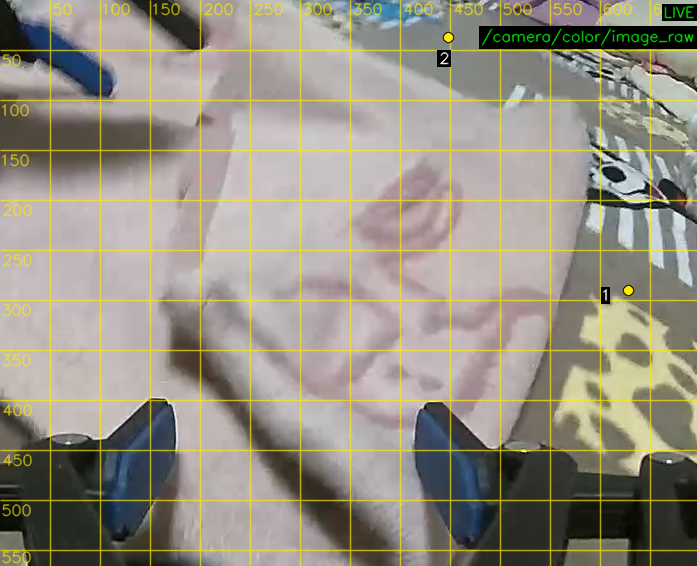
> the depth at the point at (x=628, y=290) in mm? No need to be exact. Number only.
351
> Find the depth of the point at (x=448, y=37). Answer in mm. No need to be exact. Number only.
784
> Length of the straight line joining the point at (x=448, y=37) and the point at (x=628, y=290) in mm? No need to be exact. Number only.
533
